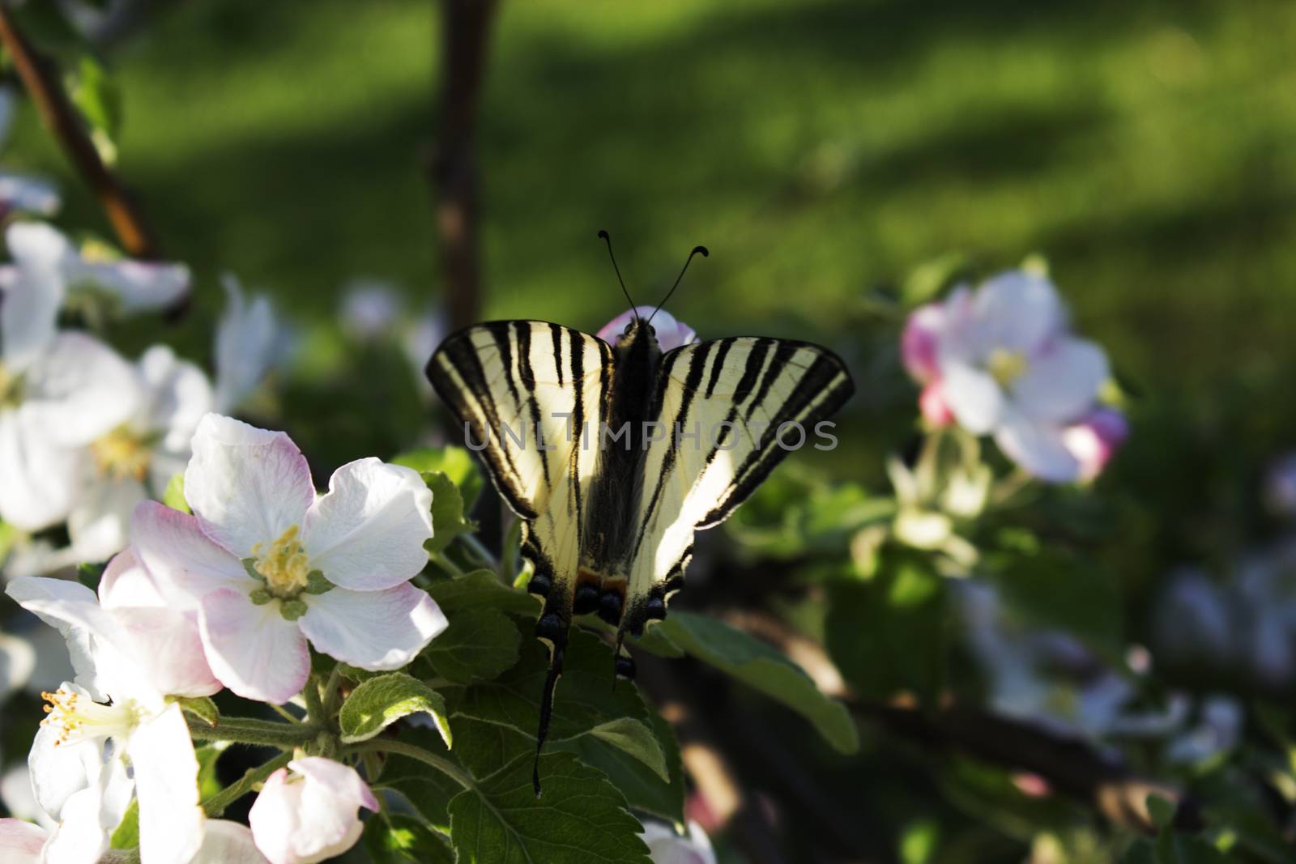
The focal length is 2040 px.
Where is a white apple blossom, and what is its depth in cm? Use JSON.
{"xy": [292, 559], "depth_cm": 22.6}
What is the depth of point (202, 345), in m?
0.320
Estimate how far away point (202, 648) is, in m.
0.214
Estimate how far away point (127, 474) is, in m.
0.300
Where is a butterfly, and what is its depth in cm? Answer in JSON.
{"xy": [625, 453], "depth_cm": 24.8}
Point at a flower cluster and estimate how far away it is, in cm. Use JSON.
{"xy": [1015, 375], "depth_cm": 32.0}
